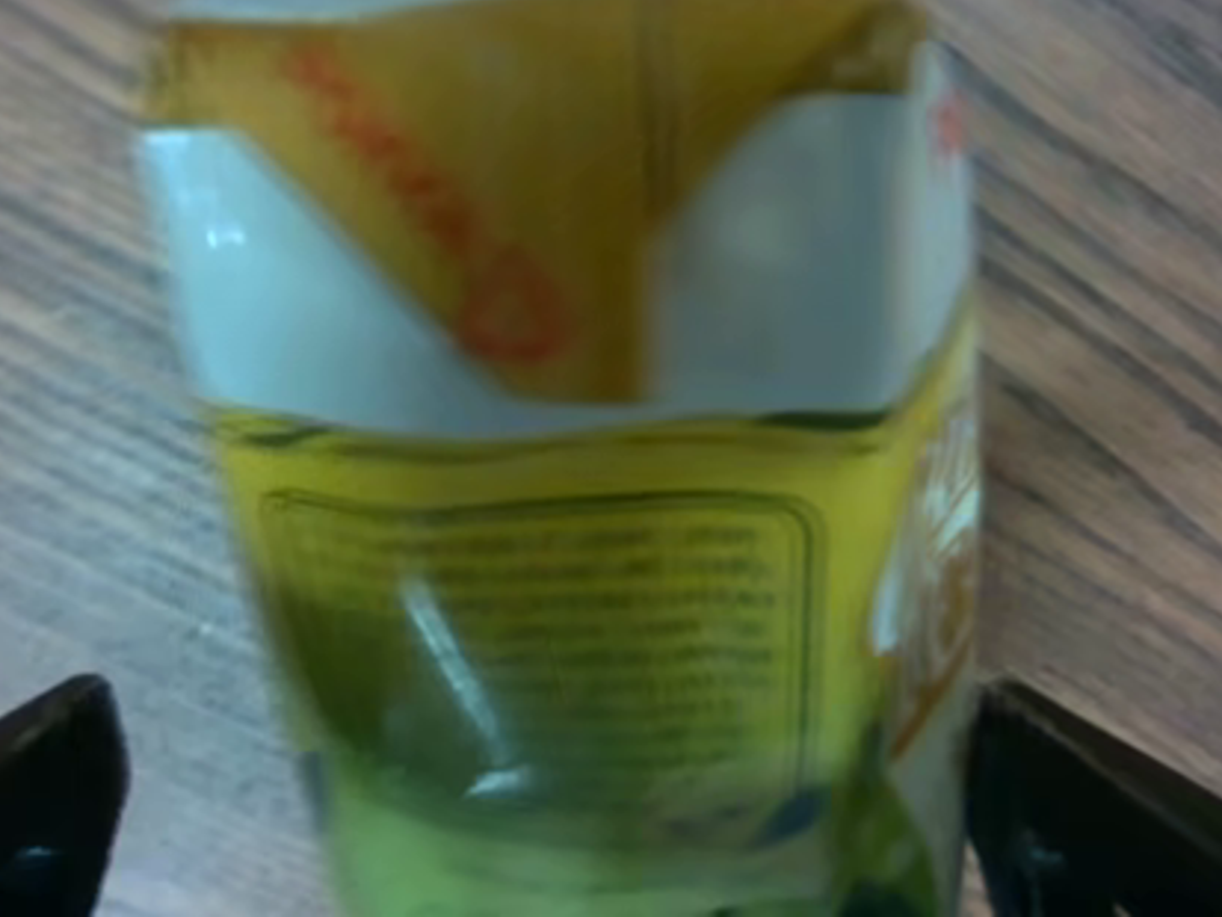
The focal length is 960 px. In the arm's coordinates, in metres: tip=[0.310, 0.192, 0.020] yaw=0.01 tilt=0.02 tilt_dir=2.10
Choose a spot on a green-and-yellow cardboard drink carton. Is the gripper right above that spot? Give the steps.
Green-and-yellow cardboard drink carton: pixel (557, 173)
Going straight down, the gripper lands at: (536, 732)
Error right in the picture ≈ 0.002 m
Error up in the picture ≈ 0.057 m
Picture right, in the arm's axes = (cos(yaw), sin(yaw)) = (cos(0.01), sin(0.01)) = (1.000, 0.010)
Picture up, in the arm's axes = (-sin(yaw), cos(yaw)) = (-0.010, 1.000)
Move = error right × picture right + error up × picture up = 0.002 × (1.000, 0.010) + 0.057 × (-0.010, 1.000) = (0.001, 0.057) m
Target = tip + move = (0.310, 0.192) + (0.001, 0.057) = (0.311, 0.249) m
Length of the move = √(0.001² + 0.057²) = 0.057 m
Lined up (within 0.02 m)? 0.057 ≥ 0.02, so no
